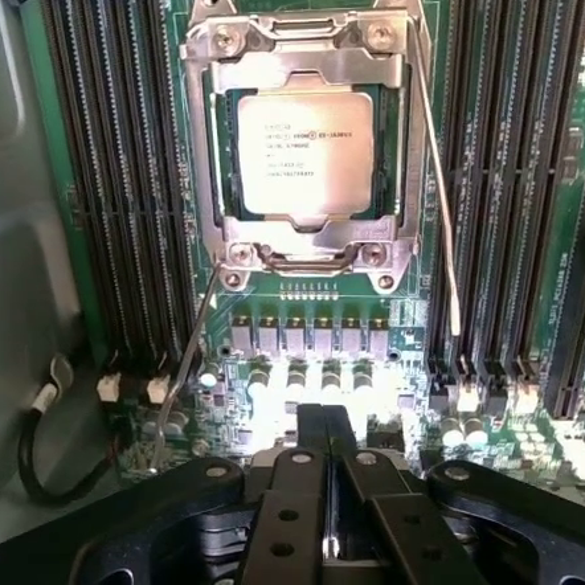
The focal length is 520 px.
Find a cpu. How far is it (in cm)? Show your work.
Pixel: (302, 151)
Opposite edges: (237, 156), (373, 156)
Apparent span = 373 - 237 = 136 px
True span ≈ 4.4 cm
Depth = focal length * true span / apparent span = 520 * 4.4 / 136 = 16.8 cm
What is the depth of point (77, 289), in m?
0.210
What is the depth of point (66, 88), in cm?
17.2
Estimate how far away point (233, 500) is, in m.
0.100
